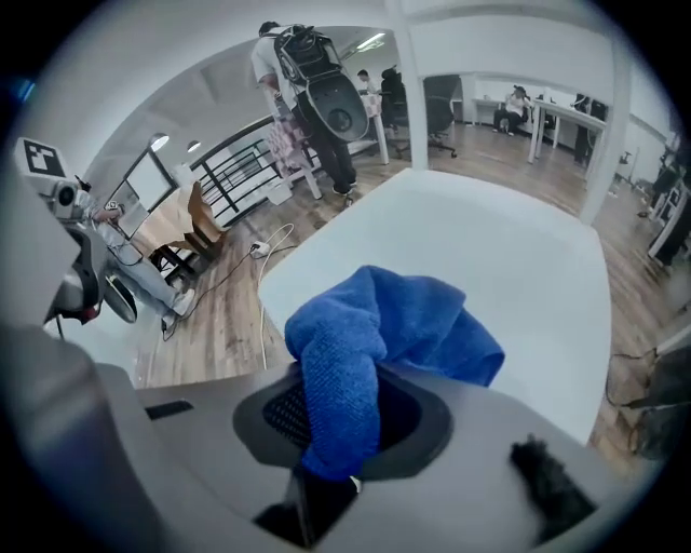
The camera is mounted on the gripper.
Looking at this photo, what's the depth of pixel (278, 250)? (Unit: centimeters)
109.2 centimetres
I want the depth gap: how far behind pixel (270, 346) is pixel (244, 320)? (Unit: centimeters)
13.6 centimetres
Taking depth into account, what's the distance between pixel (270, 346) and pixel (244, 320)? (Unit: centimeters)
26.9 centimetres
Is pixel (327, 347) located more distant from the camera compared to pixel (292, 188)?
nope
Let me know the depth of pixel (325, 140). (Unit: centimeters)
102.1 centimetres
What depth would a depth sensor at the camera report for pixel (312, 369)? (Unit: centimeters)
6.7 centimetres
What is the direct line distance between pixel (327, 347) and pixel (278, 250)? (Unit: centimeters)
115.9 centimetres
